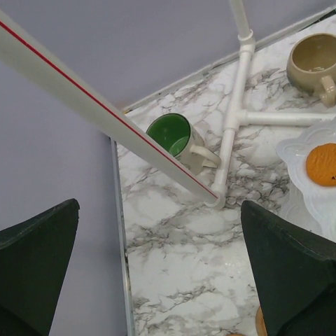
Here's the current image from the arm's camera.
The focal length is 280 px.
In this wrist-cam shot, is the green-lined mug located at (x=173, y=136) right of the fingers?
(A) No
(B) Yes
(B)
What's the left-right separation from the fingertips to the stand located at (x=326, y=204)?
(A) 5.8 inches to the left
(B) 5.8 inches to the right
(B)
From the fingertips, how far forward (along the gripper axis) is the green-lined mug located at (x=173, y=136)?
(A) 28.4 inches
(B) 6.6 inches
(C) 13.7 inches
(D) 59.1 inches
(C)
